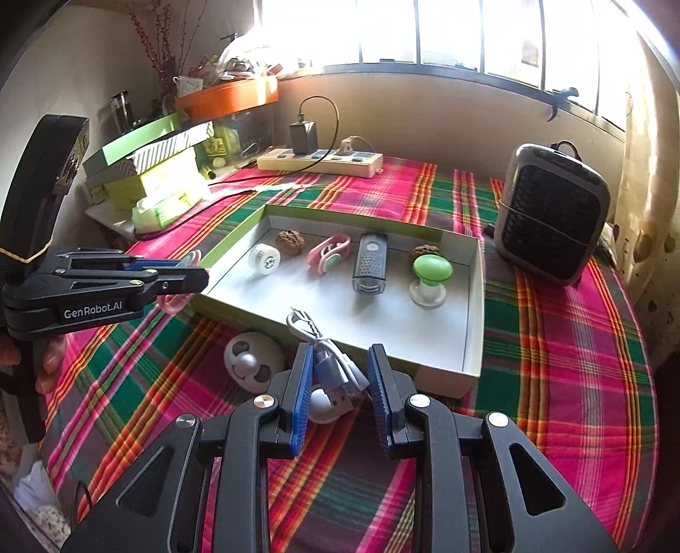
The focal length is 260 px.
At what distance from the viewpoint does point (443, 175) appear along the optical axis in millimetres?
430

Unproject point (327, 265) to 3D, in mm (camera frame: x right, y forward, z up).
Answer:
(-10, 240, 18)

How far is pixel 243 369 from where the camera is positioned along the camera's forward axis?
6.26 inches

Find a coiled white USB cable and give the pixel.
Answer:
(327, 362)

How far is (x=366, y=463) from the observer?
5.14 inches

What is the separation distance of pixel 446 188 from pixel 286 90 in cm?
50.1

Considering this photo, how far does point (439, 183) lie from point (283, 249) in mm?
306

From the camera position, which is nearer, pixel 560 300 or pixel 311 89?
pixel 560 300

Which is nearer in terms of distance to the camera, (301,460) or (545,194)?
(301,460)

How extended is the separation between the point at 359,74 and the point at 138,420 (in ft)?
2.307

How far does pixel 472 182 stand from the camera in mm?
410

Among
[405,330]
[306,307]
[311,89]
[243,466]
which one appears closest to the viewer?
[243,466]

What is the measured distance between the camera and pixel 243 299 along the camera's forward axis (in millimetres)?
231

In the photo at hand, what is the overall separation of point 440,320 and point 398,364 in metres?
0.076

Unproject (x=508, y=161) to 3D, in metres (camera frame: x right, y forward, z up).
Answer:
(0.367, 0.431, 0.268)

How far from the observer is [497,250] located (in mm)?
260

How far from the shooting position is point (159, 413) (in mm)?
151

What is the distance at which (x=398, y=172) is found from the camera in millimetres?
436
